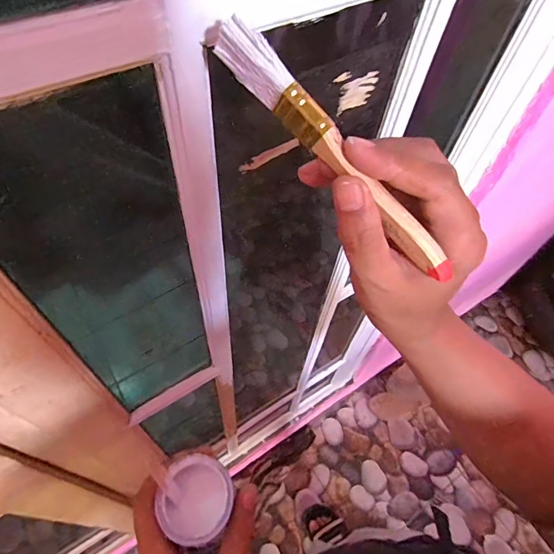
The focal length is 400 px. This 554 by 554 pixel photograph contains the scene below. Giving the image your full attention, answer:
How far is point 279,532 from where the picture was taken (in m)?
1.336

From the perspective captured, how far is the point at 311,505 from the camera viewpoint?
1.354m

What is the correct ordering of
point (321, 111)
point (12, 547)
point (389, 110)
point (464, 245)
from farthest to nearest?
1. point (12, 547)
2. point (389, 110)
3. point (464, 245)
4. point (321, 111)

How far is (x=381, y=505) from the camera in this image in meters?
1.381

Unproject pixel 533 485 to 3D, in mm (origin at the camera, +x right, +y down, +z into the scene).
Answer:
(207, 167, 354)

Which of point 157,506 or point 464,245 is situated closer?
point 464,245

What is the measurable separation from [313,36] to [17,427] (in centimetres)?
44.6

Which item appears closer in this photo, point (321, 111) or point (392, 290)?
point (321, 111)

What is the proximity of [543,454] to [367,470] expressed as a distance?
119.6cm

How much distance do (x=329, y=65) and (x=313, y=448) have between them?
1.355 meters

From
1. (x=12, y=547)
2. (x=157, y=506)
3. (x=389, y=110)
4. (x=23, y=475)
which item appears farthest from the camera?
(x=12, y=547)

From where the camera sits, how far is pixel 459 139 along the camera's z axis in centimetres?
49.7

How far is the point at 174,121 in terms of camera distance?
9.08 inches

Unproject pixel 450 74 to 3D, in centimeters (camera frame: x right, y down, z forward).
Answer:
(20.4, -23.9, 46.8)

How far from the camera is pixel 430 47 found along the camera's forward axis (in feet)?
1.034

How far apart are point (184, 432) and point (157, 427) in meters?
0.091

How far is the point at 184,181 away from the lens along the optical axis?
27.1 centimetres

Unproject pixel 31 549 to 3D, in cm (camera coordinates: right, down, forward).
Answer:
(-77.2, 84.7, 129.2)

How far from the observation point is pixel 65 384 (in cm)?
37.5

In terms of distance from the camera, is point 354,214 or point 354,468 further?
point 354,468

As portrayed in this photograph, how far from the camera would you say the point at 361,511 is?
1.337 metres

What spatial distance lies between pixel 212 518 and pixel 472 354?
222 millimetres

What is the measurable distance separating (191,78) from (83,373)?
29.9cm
